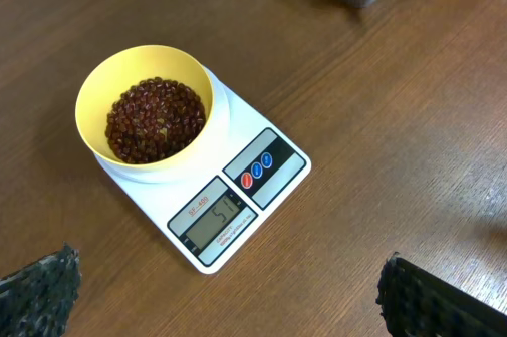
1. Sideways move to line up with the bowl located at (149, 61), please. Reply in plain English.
Maybe 8.3 cm left.
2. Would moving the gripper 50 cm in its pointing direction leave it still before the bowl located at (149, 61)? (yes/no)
no
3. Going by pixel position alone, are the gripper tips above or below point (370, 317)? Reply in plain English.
The gripper tips appear above point (370, 317) in the image.
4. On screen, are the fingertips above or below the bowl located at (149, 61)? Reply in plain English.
In the image, the fingertips are below the bowl located at (149, 61).
